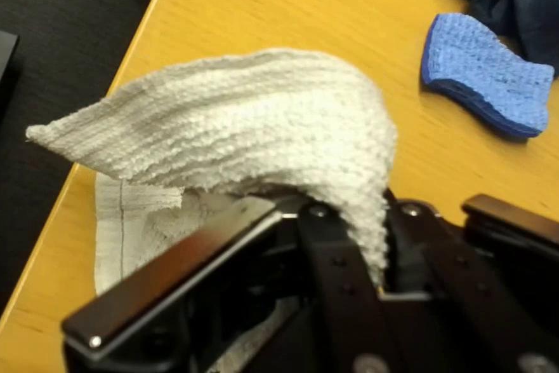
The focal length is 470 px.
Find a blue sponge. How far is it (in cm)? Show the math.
Pixel: (486, 75)
Edges: (426, 39), (547, 111)
Span in the image = √((547 - 426)² + (111 - 39)²) = 141 px
Real span ≈ 11.3 cm
Depth = focal length · real span / span in the image = 470 · 11.3 / 141 = 37.7 cm
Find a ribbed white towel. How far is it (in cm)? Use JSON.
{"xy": [262, 118], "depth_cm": 15.2}
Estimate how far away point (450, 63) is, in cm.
34.4
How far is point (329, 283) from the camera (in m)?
0.095
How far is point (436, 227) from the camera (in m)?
0.126
